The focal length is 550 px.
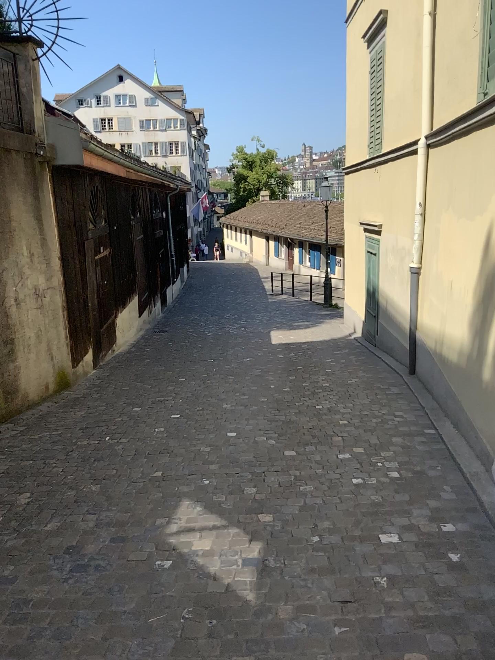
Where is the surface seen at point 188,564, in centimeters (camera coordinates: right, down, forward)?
(-30, 118, 275)

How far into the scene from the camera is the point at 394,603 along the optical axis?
92.5 inches

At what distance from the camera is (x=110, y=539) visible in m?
3.07

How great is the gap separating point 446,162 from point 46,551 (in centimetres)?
435

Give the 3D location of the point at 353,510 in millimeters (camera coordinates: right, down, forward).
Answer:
(619, 1079, 3254)

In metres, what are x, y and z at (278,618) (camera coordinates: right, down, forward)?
(0.12, 1.21, 2.29)

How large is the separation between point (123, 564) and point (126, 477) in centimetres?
128

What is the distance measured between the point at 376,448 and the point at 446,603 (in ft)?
6.53

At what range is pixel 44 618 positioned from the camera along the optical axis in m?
2.39

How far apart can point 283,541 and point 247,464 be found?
125 cm

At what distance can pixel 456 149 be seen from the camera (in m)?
4.58

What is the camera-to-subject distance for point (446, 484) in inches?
139

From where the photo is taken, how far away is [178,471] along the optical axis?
4.07 metres

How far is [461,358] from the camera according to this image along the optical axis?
4492 millimetres

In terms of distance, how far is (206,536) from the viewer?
303 cm

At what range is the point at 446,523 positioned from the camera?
3.03 meters
